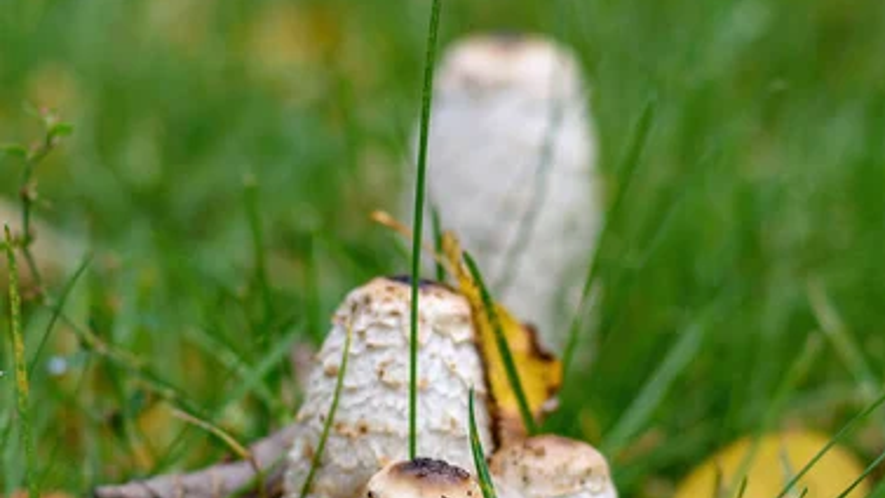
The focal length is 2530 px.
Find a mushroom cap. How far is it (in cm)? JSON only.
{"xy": [383, 388], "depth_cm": 60.5}
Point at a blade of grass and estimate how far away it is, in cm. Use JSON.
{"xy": [421, 198], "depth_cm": 58.0}
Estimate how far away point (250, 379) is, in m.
0.696
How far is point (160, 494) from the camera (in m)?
0.649
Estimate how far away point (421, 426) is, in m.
0.604
